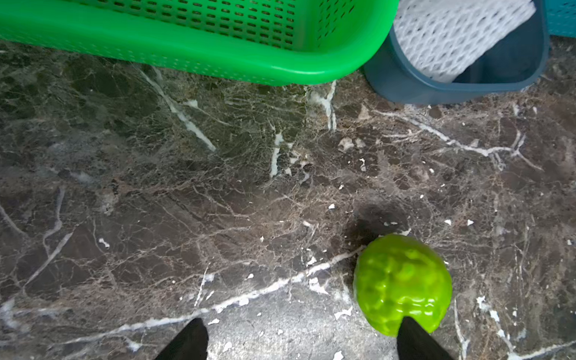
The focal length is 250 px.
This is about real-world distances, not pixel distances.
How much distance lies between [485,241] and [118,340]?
36.1cm

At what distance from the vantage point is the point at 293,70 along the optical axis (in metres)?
0.138

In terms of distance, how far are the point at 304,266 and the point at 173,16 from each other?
0.232 m

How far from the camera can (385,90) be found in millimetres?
232

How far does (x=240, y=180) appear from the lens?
22.4cm

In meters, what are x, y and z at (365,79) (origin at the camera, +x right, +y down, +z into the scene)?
(0.080, -0.095, 0.255)

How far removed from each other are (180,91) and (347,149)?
158 mm

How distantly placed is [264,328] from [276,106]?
187 mm

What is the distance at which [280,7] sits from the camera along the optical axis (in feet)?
0.787

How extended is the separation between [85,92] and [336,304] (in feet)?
0.884

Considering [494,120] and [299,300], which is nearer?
[299,300]

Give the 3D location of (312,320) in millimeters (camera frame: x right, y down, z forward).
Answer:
(23, 120, 224)

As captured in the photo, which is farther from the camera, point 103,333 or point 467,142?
point 467,142

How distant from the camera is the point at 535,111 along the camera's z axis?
294 mm

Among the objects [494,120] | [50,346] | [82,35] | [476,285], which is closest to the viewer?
[82,35]

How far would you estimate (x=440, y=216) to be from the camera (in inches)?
10.13

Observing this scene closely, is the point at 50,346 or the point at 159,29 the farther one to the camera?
the point at 50,346

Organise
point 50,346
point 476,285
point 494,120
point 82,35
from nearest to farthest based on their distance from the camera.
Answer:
1. point 82,35
2. point 50,346
3. point 476,285
4. point 494,120

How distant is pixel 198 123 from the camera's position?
0.222 m

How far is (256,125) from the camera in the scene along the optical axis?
0.757ft

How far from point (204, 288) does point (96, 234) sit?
91 mm

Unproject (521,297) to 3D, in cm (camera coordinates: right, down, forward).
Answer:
(26.7, 12.5, 26.7)

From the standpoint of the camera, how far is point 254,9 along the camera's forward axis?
0.776 ft
